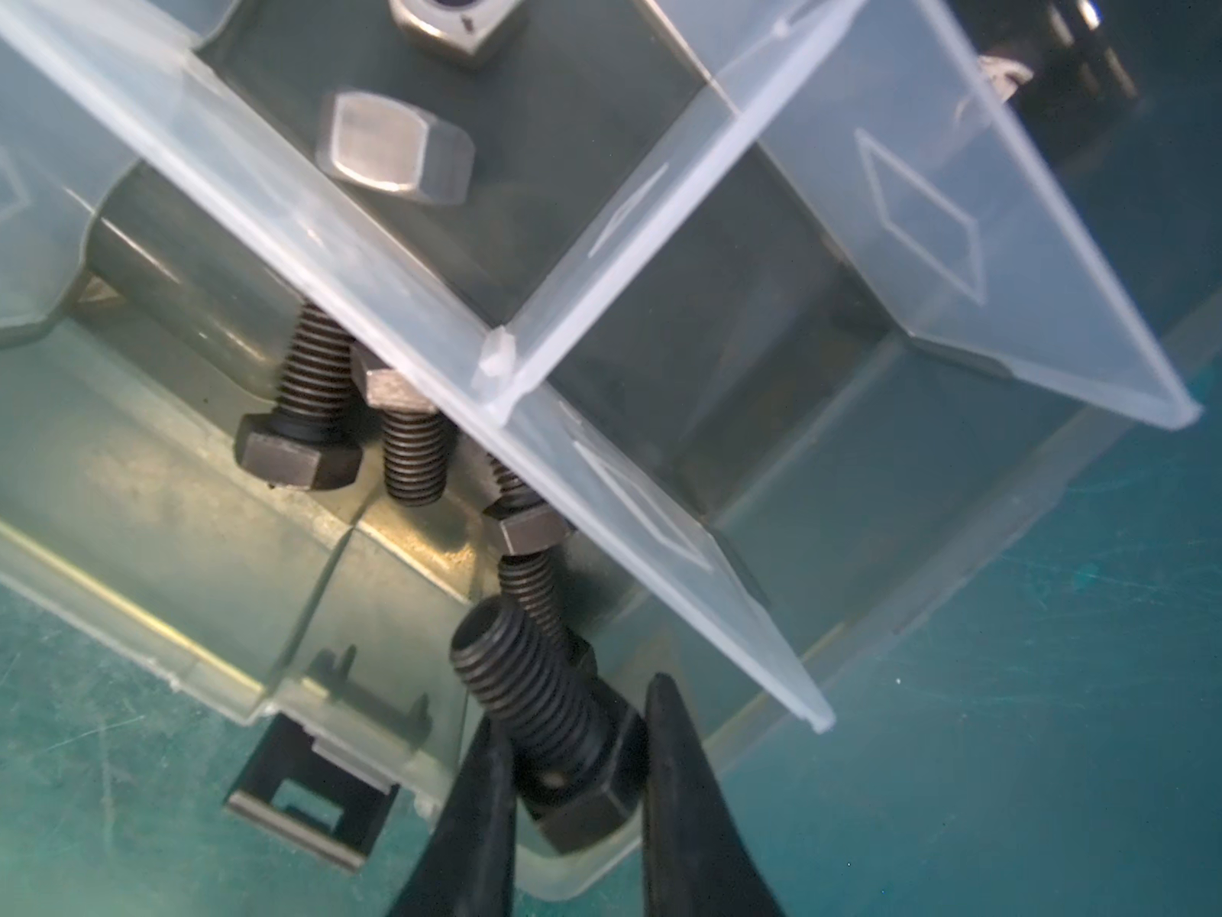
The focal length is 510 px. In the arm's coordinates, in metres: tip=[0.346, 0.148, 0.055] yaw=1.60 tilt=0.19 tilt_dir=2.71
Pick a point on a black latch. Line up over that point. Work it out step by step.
Black latch: at (309, 801)
Spot straight below the gripper: (538, 596)
Error right in the picture: about -0.042 m
Error up in the picture: about -0.005 m
Picture right, in the arm's axes = (cos(yaw), sin(yaw)) = (cos(1.60), sin(1.60)) = (-0.029, 1.000)
Picture up, in the arm's axes = (-sin(yaw), cos(yaw)) = (-1.000, -0.029)
Move = error right * picture right + error up * picture up = -0.042 * (-0.029, 1.000) + (-0.005) * (-1.000, -0.029) = (0.006, -0.042) m
New position = tip + move = (0.346, 0.148) + (0.006, -0.042) = (0.352, 0.106) m
Length of the move = sqrt(0.006^2 + (-0.042)^2) = 0.042 m
Lined up before moving (within 0.02 m)? 0.042 >= 0.02, so no
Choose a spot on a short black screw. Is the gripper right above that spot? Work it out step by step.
Short black screw: at (533, 690)
Spot straight below the gripper: (538, 596)
Error right in the picture: about -0.004 m
Error up in the picture: about 0.026 m (measured parallel to the ground, though from here the point appears below the landing spot)
Picture right, in the arm's axes = (cos(yaw), sin(yaw)) = (cos(1.60), sin(1.60)) = (-0.029, 1.000)
Picture up, in the arm's axes = (-sin(yaw), cos(yaw)) = (-1.000, -0.029)
Move = error right * picture right + error up * picture up = -0.004 * (-0.029, 1.000) + 0.026 * (-1.000, -0.029) = (-0.026, -0.005) m
New position = tip + move = (0.346, 0.148) + (-0.026, -0.005) = (0.320, 0.143) m
Length of the move = sqrt((-0.026)^2 + (-0.005)^2) = 0.026 m
Lined up (within 0.02 m)? 0.026 >= 0.02, so no
